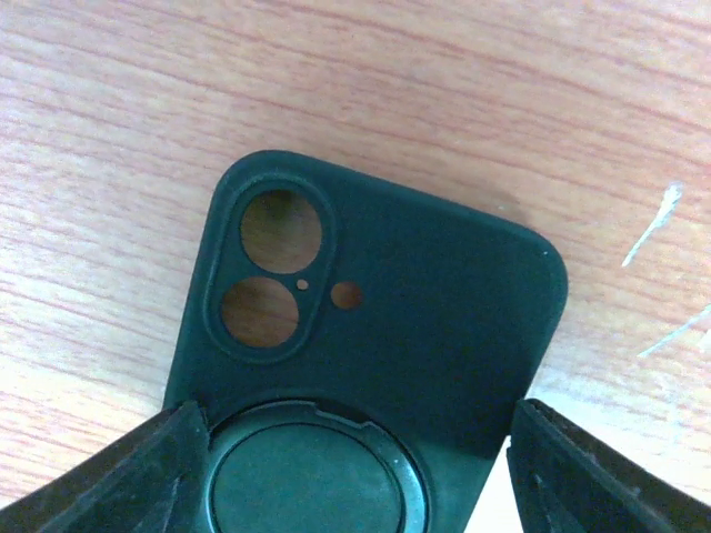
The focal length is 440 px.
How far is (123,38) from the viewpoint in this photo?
9.1cm

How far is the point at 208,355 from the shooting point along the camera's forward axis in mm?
91

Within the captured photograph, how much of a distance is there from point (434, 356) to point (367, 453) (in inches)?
1.04

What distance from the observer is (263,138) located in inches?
3.70

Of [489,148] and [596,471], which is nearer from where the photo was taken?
[596,471]

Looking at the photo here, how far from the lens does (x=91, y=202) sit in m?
0.099

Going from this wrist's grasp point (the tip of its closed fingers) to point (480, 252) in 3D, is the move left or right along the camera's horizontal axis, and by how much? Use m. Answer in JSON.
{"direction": "right", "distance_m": 0.024}

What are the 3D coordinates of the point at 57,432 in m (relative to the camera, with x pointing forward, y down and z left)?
(0.112, 0.043, 0.077)

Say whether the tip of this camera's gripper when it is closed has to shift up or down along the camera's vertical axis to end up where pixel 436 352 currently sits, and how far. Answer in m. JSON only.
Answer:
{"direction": "up", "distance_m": 0.017}

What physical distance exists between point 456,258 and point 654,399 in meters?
0.064

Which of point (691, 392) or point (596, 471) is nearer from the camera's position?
point (596, 471)

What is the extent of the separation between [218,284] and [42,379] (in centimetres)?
6.1

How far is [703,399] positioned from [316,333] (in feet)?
0.307

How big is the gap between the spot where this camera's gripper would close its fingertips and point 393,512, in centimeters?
2.2

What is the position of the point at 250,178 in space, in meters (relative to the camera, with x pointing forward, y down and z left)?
(0.082, -0.017, 0.019)

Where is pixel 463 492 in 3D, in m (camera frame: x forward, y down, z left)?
(0.097, 0.051, -0.025)

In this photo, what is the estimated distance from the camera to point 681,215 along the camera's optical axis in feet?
0.307

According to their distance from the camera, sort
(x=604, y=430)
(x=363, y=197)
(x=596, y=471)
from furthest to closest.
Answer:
(x=604, y=430), (x=363, y=197), (x=596, y=471)

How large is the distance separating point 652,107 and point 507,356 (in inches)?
2.36

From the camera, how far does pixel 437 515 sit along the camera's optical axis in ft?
0.324

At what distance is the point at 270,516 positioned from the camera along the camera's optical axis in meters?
0.098

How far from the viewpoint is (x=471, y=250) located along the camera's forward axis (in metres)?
0.085

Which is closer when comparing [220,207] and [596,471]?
[596,471]

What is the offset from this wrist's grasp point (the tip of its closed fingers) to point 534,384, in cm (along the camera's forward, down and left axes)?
(0.8, -0.7, -4.2)

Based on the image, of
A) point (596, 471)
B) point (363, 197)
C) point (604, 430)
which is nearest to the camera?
point (596, 471)

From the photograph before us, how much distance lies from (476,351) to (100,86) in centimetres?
9.8

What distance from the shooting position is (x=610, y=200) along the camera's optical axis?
9.4 cm
